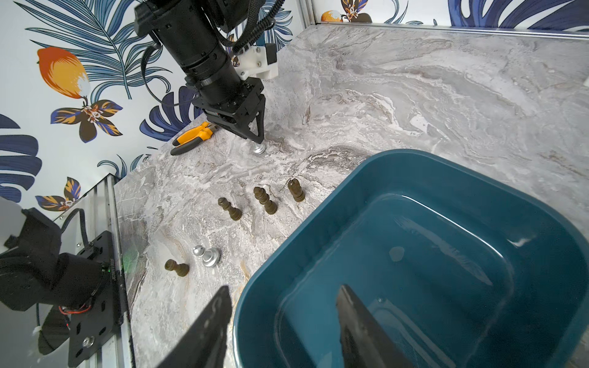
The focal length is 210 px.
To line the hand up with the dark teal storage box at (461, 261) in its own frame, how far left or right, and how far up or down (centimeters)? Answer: right by 16.7 cm and down by 6.5 cm
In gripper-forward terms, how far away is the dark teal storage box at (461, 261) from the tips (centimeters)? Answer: 8.3 cm
